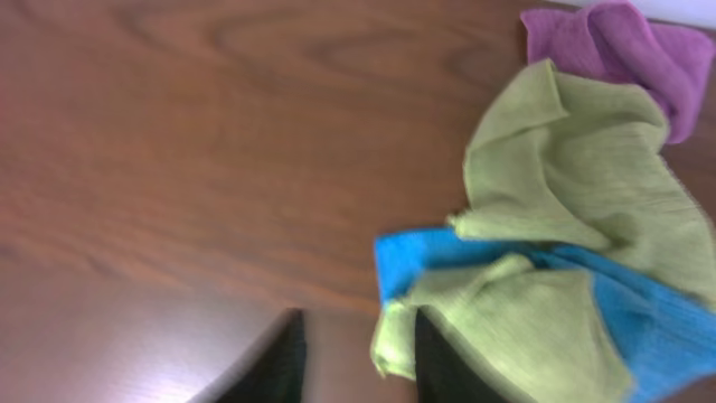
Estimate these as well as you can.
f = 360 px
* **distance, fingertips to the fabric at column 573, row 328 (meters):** 0.22
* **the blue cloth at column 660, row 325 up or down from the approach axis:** down
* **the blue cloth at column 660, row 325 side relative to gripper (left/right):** right
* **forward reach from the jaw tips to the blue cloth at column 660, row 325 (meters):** 0.14
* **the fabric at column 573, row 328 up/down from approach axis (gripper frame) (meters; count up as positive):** -0.11
